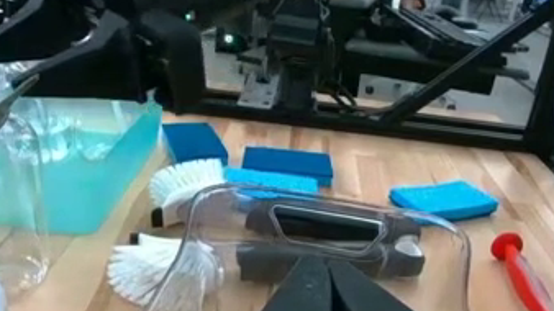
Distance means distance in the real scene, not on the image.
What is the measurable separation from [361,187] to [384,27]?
51.9 centimetres

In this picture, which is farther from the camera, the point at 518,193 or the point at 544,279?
the point at 518,193

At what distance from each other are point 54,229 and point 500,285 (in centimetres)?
40.6

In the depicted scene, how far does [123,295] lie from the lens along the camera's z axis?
41.6cm

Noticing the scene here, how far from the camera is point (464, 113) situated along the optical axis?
83.7cm

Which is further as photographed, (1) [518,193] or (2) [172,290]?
(1) [518,193]

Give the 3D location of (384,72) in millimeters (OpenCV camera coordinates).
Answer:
(204, -156, 1018)

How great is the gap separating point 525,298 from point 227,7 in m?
0.35

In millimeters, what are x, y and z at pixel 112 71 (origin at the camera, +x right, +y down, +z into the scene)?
(-107, -54, 349)

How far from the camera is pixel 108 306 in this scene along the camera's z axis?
0.40 meters

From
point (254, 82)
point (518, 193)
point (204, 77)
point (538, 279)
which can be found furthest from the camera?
point (254, 82)

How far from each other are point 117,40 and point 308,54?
17.18 inches

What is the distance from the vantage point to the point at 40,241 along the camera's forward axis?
46.3 cm

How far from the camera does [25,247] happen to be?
45.9 centimetres

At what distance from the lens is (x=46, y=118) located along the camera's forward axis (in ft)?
1.67

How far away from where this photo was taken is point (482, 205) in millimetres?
576

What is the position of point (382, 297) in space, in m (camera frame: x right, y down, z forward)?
(0.017, 0.023, 0.084)

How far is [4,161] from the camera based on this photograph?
0.46 metres

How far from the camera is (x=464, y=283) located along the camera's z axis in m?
0.46

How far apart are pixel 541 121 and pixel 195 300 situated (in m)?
0.58

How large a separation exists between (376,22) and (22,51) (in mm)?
779

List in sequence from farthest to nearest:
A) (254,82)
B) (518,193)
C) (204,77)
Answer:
(254,82)
(518,193)
(204,77)

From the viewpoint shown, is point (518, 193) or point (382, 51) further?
point (382, 51)
